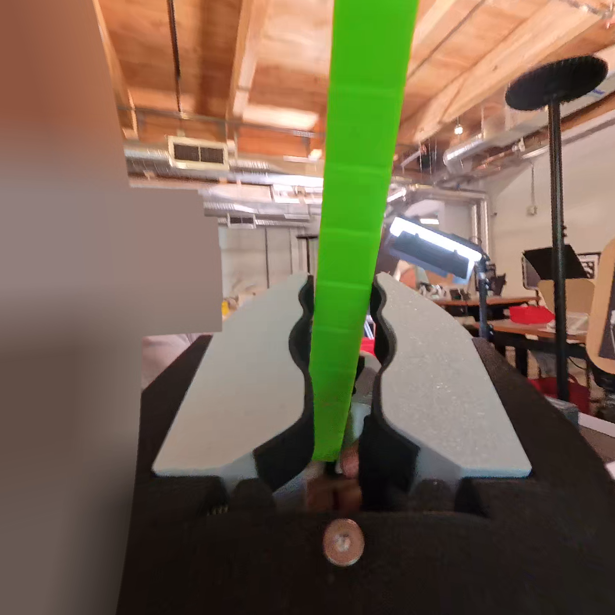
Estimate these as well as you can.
Q1. Give the depth of the spot at (494, 136) relative to the camera. (in feet) Number only.
A1. 12.3

Q2. Give the depth of the spot at (404, 435) relative to the camera. (in feet) Number only.
A2. 0.2

Q3. Give the depth of the spot at (510, 514) relative to the camera. (in feet) Number only.
A3. 0.2

Q4. Give the depth of the spot at (458, 44) relative to the camera. (in feet) Number only.
A4. 11.1

